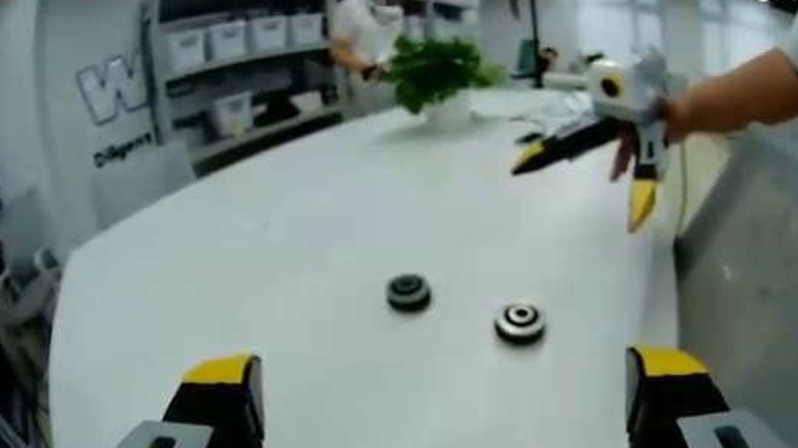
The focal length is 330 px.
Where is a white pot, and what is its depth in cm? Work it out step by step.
Location: (450, 115)
Endpoints: (428, 124), (468, 107)
Span in the image = √((468 − 428)² + (124 − 107)²) = 43 px
Real span ≈ 13.4 cm
Distance from the camera = focal length × real span / span in the image = 330 × 13.4 / 43 = 102.8 cm
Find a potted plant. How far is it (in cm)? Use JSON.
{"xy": [434, 75], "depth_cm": 85.8}
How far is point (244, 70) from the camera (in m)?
2.139
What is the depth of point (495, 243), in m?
0.390
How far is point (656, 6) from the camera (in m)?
3.341
